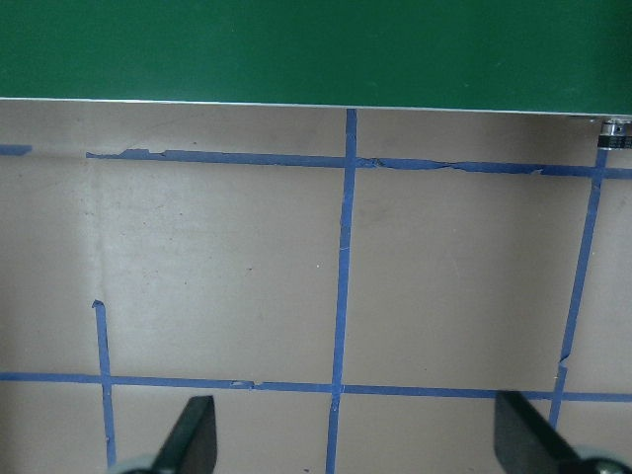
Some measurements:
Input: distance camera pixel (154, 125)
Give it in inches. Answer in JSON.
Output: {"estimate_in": 17.0}
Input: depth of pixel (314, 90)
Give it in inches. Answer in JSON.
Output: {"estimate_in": 13.8}
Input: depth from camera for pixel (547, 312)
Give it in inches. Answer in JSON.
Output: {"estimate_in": 18.7}
